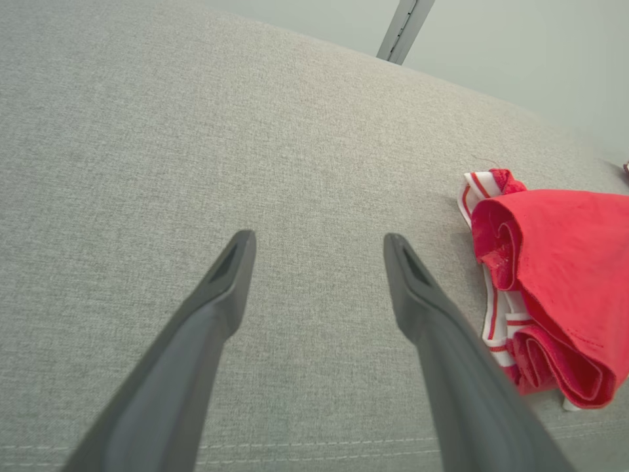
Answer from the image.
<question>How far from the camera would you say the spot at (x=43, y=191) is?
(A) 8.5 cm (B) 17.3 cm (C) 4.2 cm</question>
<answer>B</answer>
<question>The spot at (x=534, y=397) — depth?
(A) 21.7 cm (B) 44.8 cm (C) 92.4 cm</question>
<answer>A</answer>
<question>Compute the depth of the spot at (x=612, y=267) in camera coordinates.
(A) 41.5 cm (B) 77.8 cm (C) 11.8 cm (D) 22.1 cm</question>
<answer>D</answer>
